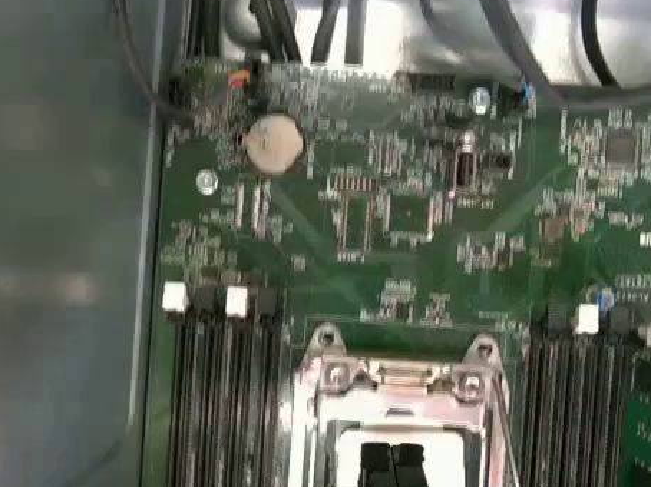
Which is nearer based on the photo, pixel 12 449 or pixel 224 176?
pixel 12 449

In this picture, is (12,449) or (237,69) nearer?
(12,449)

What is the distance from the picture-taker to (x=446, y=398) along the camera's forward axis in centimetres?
19.2

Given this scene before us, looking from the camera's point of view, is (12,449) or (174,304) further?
(174,304)

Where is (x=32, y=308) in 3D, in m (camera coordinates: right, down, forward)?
(-0.068, 0.015, 0.137)

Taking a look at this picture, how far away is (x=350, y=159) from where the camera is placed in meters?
0.202

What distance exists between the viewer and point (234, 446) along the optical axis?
7.94 inches

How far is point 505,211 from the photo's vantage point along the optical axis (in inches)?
7.81

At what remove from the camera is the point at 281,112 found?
203mm

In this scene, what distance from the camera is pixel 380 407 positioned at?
0.634 ft

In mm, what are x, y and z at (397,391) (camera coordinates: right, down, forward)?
(25, 51, 194)

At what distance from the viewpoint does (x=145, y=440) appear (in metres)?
0.204

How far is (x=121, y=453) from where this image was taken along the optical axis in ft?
0.631

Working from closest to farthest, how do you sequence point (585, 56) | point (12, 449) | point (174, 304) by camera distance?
point (12, 449)
point (174, 304)
point (585, 56)

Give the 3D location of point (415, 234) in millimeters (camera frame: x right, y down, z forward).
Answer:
(32, -3, 200)

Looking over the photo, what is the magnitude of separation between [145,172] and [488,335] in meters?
0.132

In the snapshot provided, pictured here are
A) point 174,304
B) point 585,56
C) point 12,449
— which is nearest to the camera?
point 12,449

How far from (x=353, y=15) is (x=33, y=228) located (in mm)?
142

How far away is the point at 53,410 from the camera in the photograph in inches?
5.88

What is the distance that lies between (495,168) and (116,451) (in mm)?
159

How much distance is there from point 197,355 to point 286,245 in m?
0.049

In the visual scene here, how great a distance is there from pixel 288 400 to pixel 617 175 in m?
0.141

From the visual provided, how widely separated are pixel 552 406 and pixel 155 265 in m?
0.149
